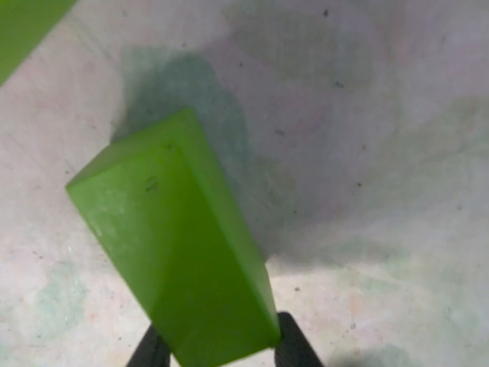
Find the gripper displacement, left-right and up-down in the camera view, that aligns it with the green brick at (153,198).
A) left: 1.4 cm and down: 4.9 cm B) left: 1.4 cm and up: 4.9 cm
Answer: B
